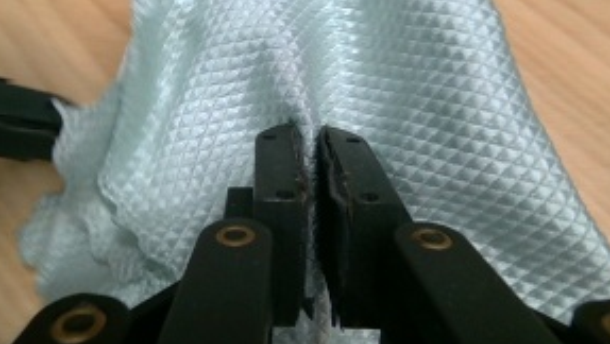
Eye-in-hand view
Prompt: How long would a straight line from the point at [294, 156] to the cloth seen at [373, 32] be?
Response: 0.04 m

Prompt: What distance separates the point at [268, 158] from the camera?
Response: 0.09 m

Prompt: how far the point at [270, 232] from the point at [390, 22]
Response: 0.06 m

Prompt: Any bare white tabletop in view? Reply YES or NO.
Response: NO

